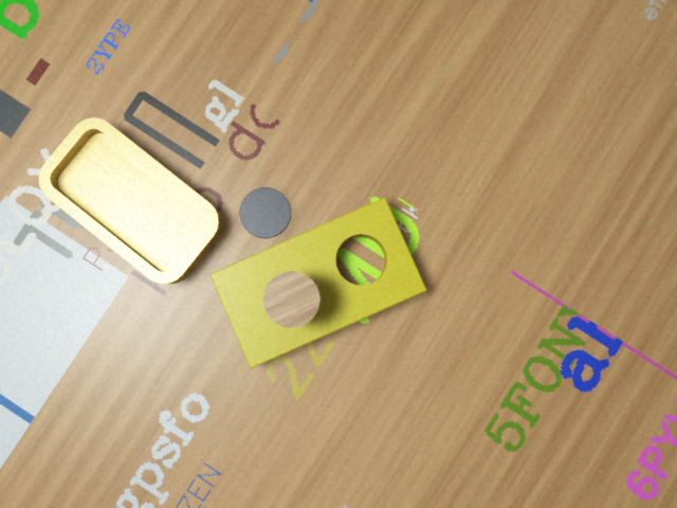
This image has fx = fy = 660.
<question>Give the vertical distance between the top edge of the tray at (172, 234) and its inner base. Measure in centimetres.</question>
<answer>0.8 cm</answer>
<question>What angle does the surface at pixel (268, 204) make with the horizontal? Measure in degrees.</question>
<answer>0 deg</answer>
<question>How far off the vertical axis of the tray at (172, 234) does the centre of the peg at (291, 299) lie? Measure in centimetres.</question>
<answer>8.0 cm</answer>
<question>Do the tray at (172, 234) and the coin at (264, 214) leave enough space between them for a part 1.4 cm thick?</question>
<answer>no</answer>
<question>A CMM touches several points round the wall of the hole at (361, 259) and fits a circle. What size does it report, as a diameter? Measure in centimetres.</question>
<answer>2.1 cm</answer>
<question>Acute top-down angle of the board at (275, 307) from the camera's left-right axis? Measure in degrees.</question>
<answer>24 deg</answer>
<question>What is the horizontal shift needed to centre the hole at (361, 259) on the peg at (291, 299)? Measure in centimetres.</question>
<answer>3.1 cm</answer>
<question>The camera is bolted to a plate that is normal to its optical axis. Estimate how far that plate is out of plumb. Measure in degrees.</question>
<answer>86 deg</answer>
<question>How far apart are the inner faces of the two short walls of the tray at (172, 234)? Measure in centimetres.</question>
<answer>6.4 cm</answer>
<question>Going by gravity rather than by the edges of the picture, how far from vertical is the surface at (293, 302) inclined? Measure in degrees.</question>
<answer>90 deg</answer>
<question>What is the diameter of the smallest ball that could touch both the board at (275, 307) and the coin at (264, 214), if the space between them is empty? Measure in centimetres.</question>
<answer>0.5 cm</answer>
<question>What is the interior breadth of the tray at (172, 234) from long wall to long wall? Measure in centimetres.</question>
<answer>3.0 cm</answer>
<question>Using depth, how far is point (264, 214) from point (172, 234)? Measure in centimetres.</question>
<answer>3.9 cm</answer>
